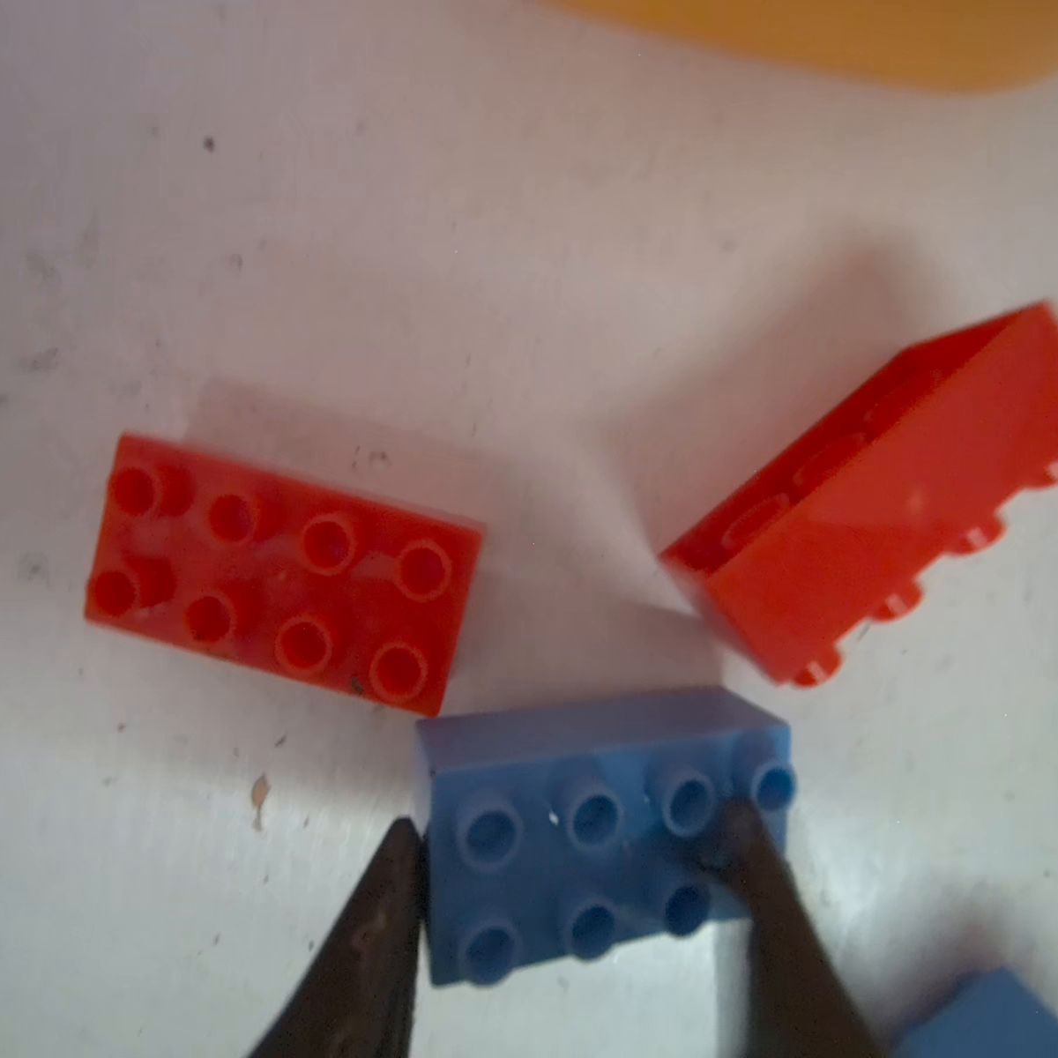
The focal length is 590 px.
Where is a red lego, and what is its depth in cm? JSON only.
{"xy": [974, 416], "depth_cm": 8.8}
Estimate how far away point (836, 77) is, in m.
0.11
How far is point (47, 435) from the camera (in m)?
0.12
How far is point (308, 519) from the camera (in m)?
0.10
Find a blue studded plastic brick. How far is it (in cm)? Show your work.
Pixel: (574, 795)
Edges: (428, 855), (785, 813)
Size in pixels = sqrt((785 - 428)^2 + (855 - 813)^2) = 359 px
Physical size: about 5.7 cm
Depth = focal length * physical size / size in pixels = 590 * 5.7 / 359 = 9.4 cm
